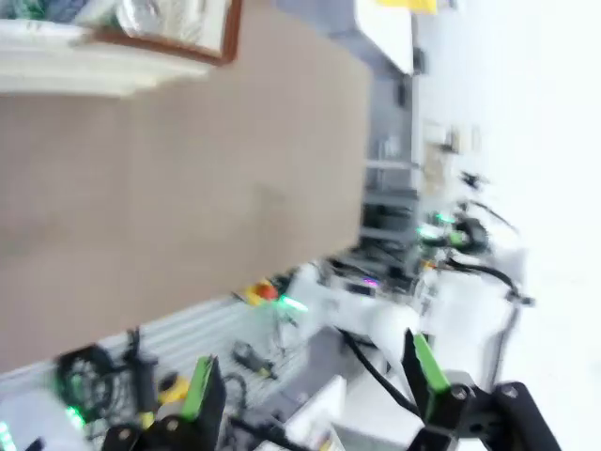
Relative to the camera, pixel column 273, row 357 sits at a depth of 103cm.
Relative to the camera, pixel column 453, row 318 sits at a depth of 329cm.
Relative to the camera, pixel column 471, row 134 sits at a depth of 251cm.
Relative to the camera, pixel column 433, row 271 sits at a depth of 300cm.
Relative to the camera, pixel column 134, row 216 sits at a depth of 44cm.
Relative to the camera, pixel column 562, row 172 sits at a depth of 291cm.
